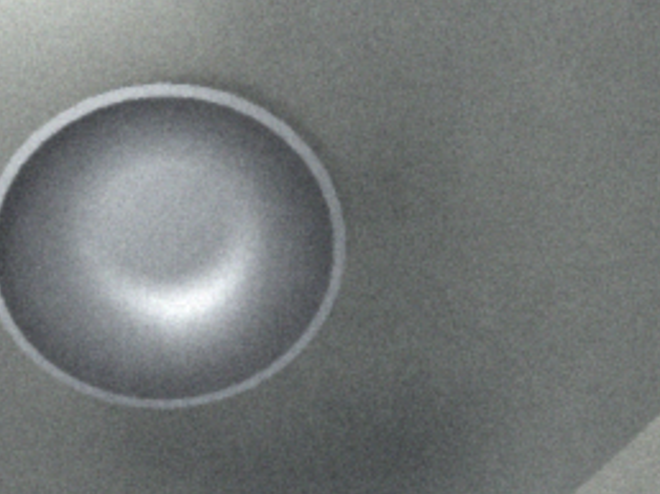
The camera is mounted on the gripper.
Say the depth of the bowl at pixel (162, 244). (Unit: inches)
around 8.7 inches
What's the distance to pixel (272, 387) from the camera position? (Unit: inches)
around 10.2 inches
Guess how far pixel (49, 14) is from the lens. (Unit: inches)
around 7.4 inches
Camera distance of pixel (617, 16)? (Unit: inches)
around 8.8 inches
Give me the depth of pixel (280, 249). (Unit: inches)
around 8.8 inches
